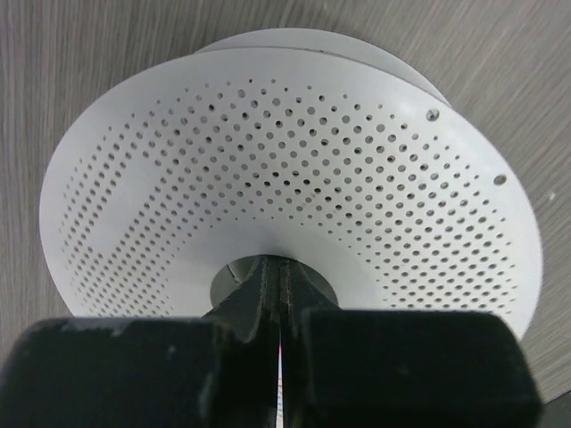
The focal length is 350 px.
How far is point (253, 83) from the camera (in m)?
0.10
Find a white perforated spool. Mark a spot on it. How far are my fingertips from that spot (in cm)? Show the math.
Where the fingertips would meet: pixel (278, 258), depth ≈ 14.9 cm
White perforated spool: pixel (223, 156), depth ≈ 11.1 cm
Forward = object depth - fingertip depth = 11.1 - 14.9 = -3.8 cm
Right of the fingertips ≈ -1.7 cm
Down from the fingertips ≈ -3.7 cm
Total distance = √(forward² + right² + down²) = √((-3.8)² + (-1.7)² + (-3.7)²) = 5.6 cm
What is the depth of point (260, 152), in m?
0.11
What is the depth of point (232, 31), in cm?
15.1
